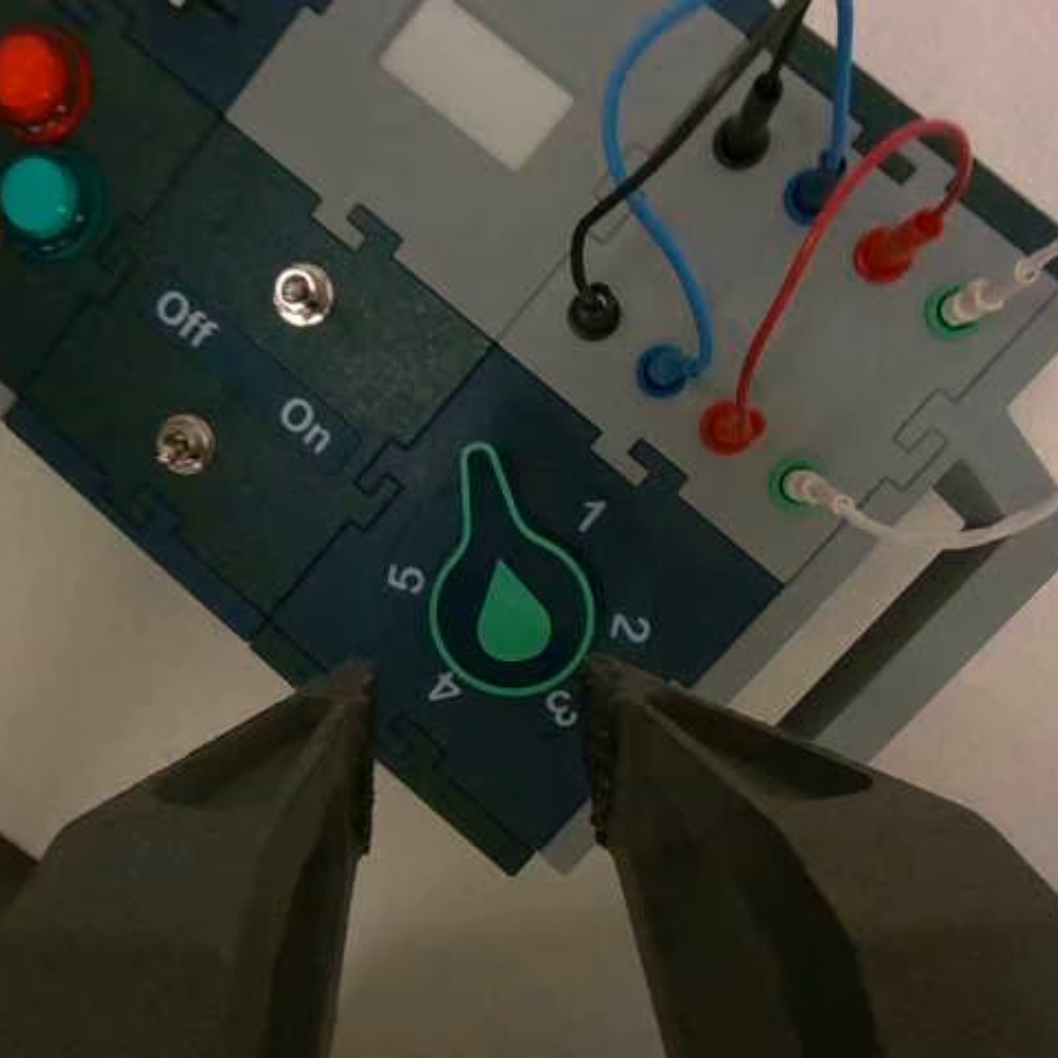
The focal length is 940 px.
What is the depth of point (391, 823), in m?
0.353
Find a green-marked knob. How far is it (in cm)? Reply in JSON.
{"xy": [514, 607], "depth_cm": 23.4}
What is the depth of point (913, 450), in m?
0.236
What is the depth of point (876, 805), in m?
0.084
